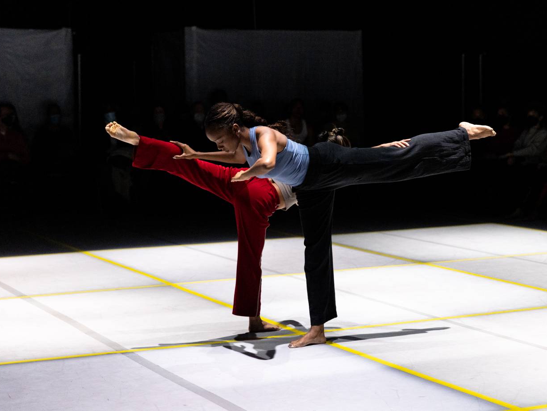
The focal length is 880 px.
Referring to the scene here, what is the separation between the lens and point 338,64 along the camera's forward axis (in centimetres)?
1263

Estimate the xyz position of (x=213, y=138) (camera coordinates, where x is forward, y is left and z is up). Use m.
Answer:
(4.65, 0.32, 0.35)

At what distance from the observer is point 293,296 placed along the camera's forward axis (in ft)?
20.1

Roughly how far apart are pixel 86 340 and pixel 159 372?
81cm

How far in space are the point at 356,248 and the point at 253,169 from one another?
4109 millimetres

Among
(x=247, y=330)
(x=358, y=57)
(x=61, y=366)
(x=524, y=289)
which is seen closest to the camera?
(x=61, y=366)

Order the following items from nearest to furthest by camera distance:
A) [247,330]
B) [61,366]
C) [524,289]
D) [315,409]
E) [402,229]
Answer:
[315,409]
[61,366]
[247,330]
[524,289]
[402,229]

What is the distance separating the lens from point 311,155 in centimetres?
461

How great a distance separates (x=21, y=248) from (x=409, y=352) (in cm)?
489

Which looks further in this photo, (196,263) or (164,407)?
(196,263)

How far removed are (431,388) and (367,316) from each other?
1.54 m

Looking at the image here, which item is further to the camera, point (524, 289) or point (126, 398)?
point (524, 289)

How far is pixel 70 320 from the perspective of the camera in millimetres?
5412

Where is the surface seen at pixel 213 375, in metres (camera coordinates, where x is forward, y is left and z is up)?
(4.26, 0.29, -0.82)

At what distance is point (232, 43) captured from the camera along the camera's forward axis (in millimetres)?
11981

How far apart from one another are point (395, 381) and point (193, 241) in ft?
16.2

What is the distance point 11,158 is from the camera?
35.1ft

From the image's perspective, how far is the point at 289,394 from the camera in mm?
3927

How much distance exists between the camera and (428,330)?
511 cm

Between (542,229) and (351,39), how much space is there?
4.53 m

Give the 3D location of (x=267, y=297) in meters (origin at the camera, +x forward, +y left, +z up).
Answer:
(6.07, 0.04, -0.64)

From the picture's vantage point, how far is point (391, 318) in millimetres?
5428

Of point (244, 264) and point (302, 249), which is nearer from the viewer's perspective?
point (244, 264)
